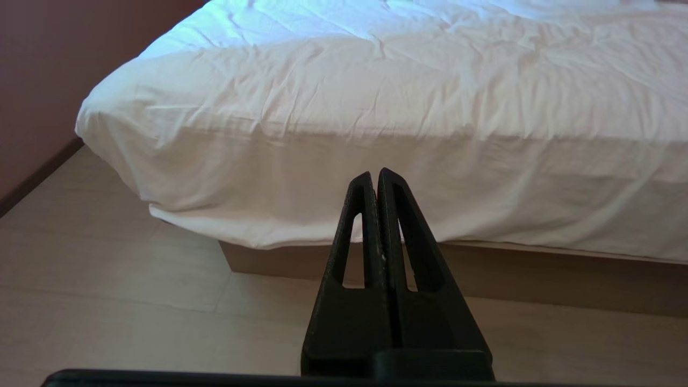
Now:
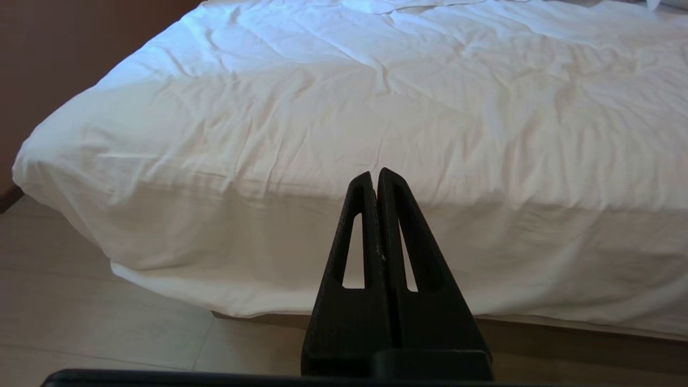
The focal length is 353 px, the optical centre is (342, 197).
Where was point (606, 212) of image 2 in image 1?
[553, 141]
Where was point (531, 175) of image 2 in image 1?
[495, 114]
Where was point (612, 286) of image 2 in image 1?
[564, 208]
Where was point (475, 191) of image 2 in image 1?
[451, 126]
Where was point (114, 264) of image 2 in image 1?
[152, 209]
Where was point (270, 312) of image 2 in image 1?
[285, 243]
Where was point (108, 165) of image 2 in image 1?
[156, 114]
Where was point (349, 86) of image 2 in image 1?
[351, 54]
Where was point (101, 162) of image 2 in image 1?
[149, 112]
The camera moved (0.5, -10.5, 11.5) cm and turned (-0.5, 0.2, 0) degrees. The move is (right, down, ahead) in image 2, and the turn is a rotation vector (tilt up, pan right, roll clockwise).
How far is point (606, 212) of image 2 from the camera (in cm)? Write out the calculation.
Same point in image 1: (553, 141)
Lens distortion: small
With the camera's turn undone = (553, 141) rotated by (0.5, -0.2, 0) degrees = (552, 138)
Shift in y = 138 - 212 = -74 px
Pixels from centre = 138 - 197 = -59 px
Depth = (focal length * move down - pixels from centre * move ahead) / shift = (353 * (-10.5) - (-59) * 11.5) / (-74) = (-3706.5 - (-678.5)) / (-74) = -3028 / (-74) = 40.9 cm
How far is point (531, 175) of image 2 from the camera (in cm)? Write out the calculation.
Same point in image 1: (495, 114)
Lens distortion: small
With the camera's turn undone = (495, 114) rotated by (0.5, -0.2, 0) degrees = (494, 111)
Shift in y = 111 - 175 = -64 px
Pixels from centre = 111 - 197 = -86 px
Depth = (focal length * move down - pixels from centre * move ahead) / shift = (353 * (-10.5) - (-86) * 11.5) / (-64) = (-3706.5 - (-989)) / (-64) = -2717.5 / (-64) = 42.5 cm
